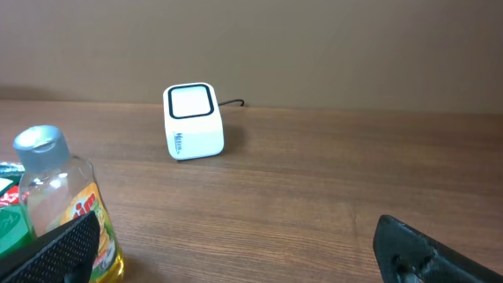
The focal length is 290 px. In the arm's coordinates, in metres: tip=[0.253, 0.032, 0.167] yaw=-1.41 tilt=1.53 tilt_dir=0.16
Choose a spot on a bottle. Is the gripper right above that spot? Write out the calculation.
Bottle: at (58, 187)
Where the gripper would land: below the image
Gap right in the image ≈ -0.138 m
Gap up in the image ≈ 0.099 m
Image right, in the arm's axes = (cos(yaw), sin(yaw)) = (cos(-1.41), sin(-1.41)) = (0.160, -0.987)
Image up, in the arm's axes = (-sin(yaw), cos(yaw)) = (0.987, 0.160)
Move = gap right * image right + gap up * image up = -0.138 * (0.160, -0.987) + 0.099 * (0.987, 0.160) = (0.076, 0.152) m
Goal = tip + move = (0.253, 0.032) + (0.076, 0.152) = (0.329, 0.184) m
Distance to move = sqrt(0.076^2 + 0.152^2) = 0.170 m
Lined up (within 0.02 m)? 0.170 >= 0.02, so no
